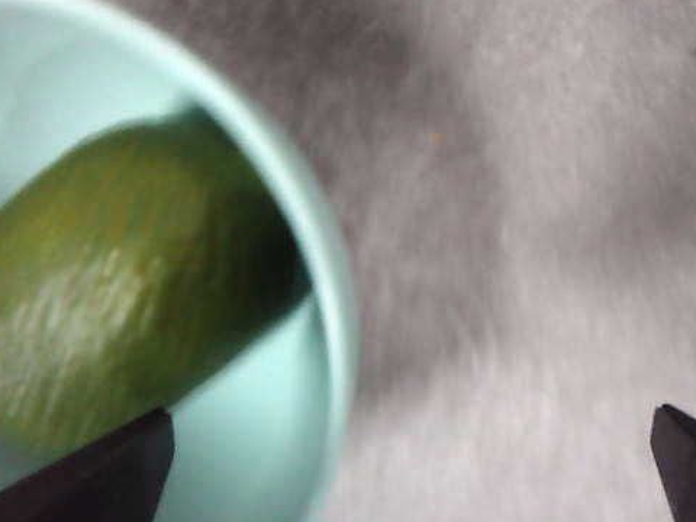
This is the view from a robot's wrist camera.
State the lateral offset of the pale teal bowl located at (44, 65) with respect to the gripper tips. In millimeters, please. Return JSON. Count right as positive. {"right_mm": -70}
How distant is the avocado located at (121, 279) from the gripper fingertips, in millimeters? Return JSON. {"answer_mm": 59}
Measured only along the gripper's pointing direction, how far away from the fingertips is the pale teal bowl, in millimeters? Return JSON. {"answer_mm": 24}
